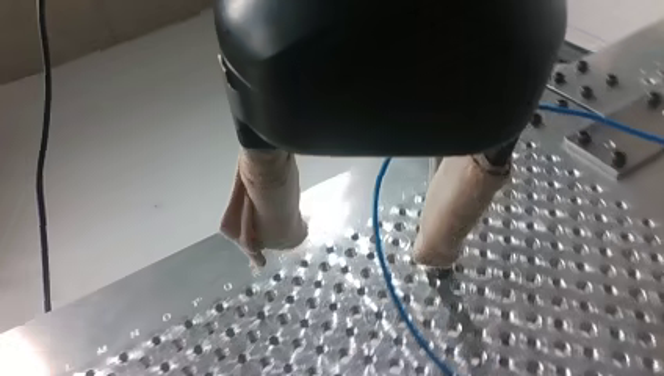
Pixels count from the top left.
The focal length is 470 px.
**Is the point at x=19, y=96 less than 1 metre away from where the picture was taken? Return a boolean.**
False

**depth from camera for the point at x=245, y=343
[metres] Leave out the unit.**
0.28

**Work out how far the point at x=157, y=74 is from the camera's viewpoint. [metres] Leave out the unit.**
1.86

